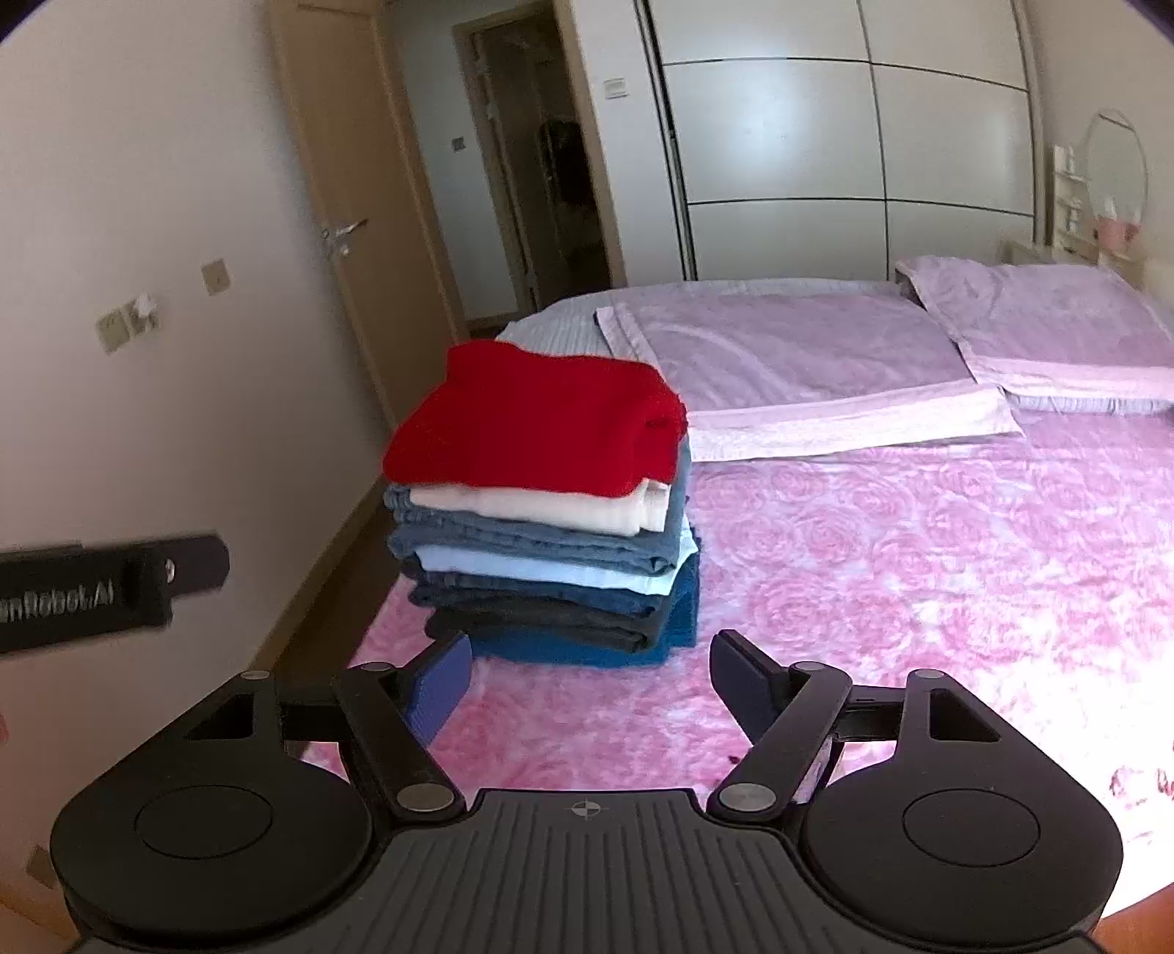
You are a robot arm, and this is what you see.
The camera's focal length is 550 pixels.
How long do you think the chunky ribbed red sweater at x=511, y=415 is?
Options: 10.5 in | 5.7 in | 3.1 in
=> 10.5 in
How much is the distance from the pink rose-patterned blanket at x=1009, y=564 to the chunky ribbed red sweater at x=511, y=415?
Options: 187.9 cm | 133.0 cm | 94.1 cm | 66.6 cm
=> 66.6 cm
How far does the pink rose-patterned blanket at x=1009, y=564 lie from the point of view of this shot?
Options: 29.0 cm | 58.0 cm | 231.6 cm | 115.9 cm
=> 58.0 cm
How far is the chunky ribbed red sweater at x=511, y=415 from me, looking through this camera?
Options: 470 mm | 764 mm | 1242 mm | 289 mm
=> 470 mm
